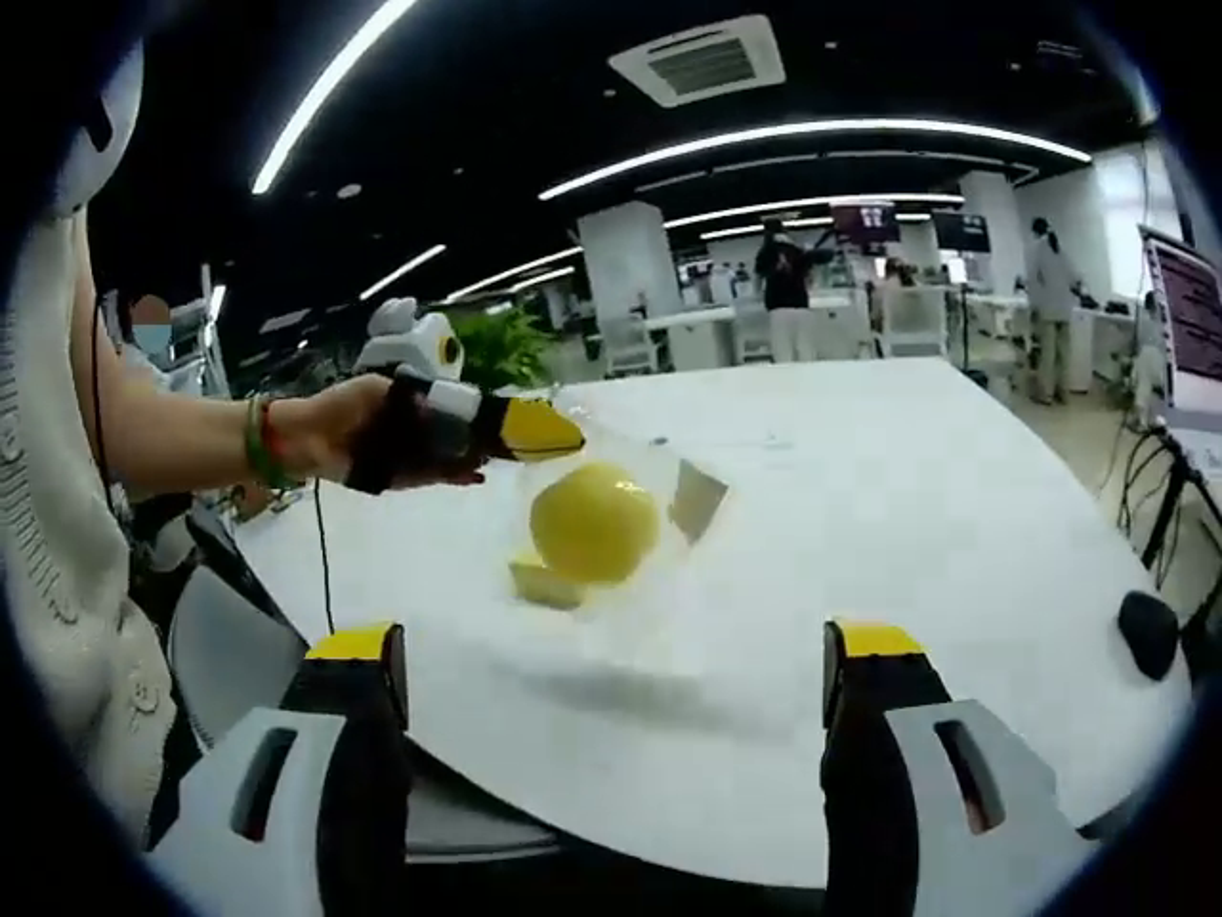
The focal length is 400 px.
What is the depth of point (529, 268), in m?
5.304
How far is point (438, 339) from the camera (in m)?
0.281
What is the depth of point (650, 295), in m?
5.391
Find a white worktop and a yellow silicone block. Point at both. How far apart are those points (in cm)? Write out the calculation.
White worktop: at (917, 497), depth ≈ 37.2 cm
Yellow silicone block: at (592, 520), depth ≈ 23.3 cm
Gap across the image ≈ 36.7 cm
Depth gap = 37.2 - 23.3 = 13.9 cm
Distance = sqrt(gap across the image^2 + depth gap^2) = sqrt(36.7^2 + 13.9^2) = 39.2 cm
